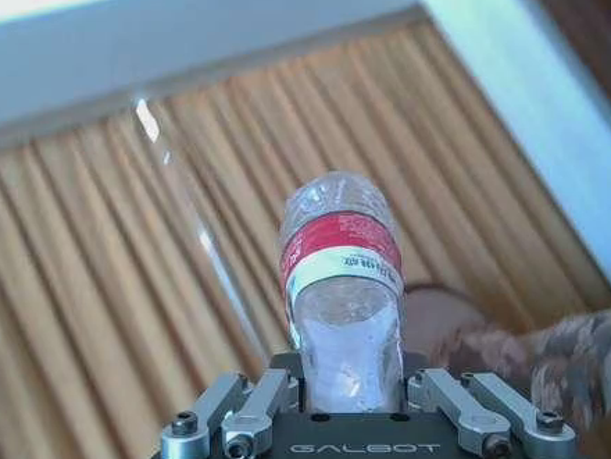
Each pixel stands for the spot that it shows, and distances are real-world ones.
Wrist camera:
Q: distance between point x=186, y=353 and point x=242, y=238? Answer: 1.3 ft
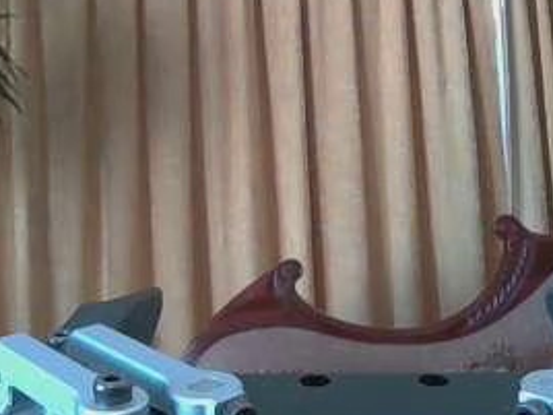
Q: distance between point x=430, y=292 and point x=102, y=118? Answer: 3.9 ft
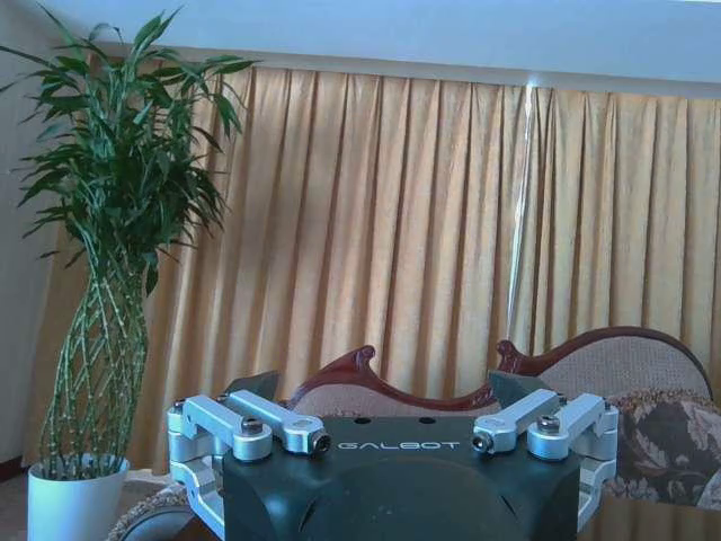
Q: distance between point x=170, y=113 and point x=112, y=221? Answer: 1.6 ft
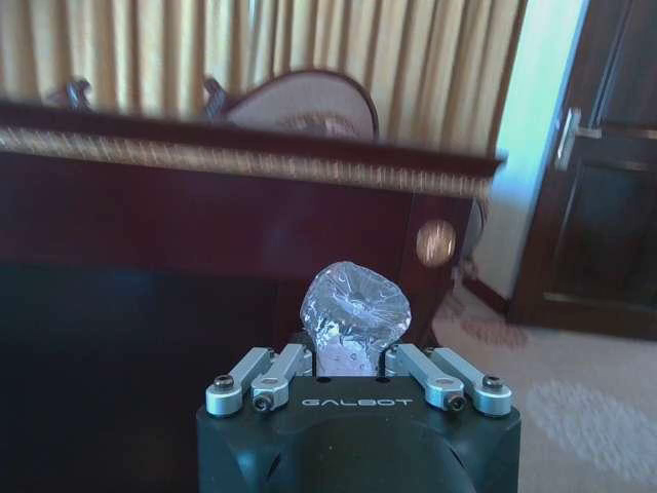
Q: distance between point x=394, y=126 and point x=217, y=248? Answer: 7.4 ft
